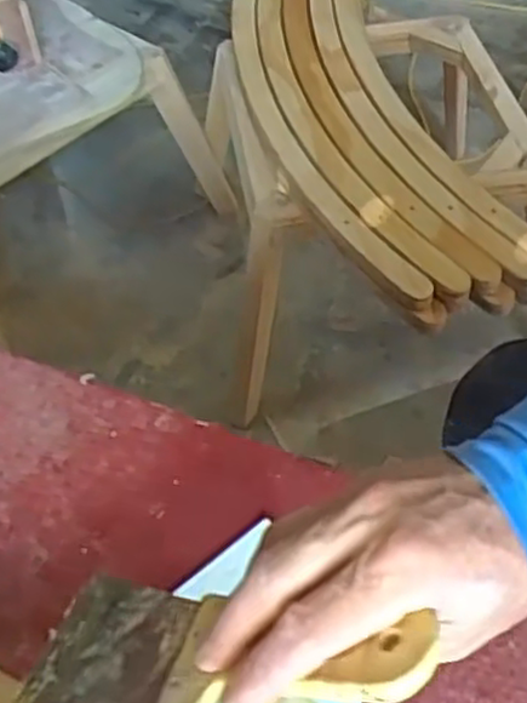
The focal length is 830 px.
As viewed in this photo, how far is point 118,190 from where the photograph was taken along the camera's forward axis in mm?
1729

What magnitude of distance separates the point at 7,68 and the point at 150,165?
0.45 metres

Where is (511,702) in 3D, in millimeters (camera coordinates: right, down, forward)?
(134, 187, 465)

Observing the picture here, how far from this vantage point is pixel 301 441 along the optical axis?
4.568 ft

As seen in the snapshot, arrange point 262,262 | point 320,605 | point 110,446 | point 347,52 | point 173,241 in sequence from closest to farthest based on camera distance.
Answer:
point 320,605 → point 110,446 → point 262,262 → point 347,52 → point 173,241

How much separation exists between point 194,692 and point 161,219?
4.544 feet

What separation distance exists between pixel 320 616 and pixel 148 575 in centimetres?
22.9

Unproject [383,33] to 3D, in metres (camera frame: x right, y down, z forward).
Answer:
(0.208, -0.558, 1.397)

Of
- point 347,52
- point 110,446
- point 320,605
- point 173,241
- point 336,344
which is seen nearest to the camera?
point 320,605

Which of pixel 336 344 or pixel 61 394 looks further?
pixel 336 344

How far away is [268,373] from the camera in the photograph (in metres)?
1.43

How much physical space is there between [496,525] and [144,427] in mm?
309

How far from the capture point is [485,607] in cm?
32.2

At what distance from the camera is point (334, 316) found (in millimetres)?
1564

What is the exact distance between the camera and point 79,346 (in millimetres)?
1480

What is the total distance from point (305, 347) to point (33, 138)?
1.873 feet

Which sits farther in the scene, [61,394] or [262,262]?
[262,262]

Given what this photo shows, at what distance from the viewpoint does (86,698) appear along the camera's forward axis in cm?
39.0

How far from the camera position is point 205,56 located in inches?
83.15

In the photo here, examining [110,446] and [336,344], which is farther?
[336,344]

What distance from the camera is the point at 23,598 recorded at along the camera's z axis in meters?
0.52

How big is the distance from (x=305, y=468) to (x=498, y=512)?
23.8 cm

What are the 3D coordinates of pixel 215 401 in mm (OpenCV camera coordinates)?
(-79, 81, 1435)
